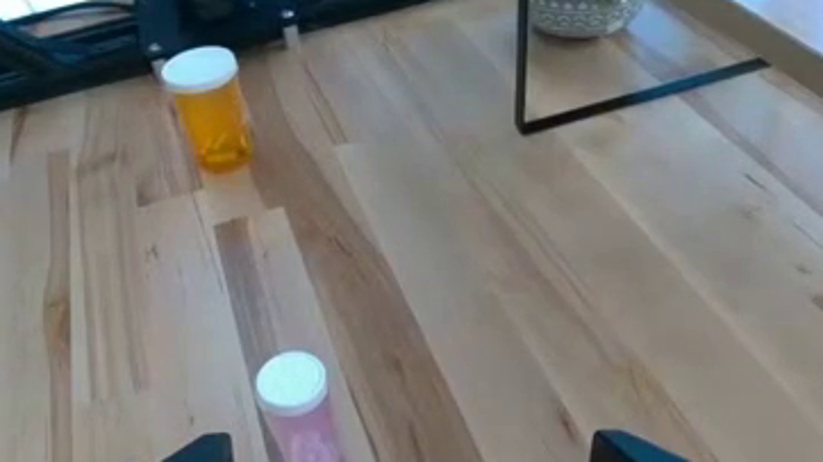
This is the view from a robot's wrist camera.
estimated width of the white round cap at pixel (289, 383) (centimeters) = 2.7
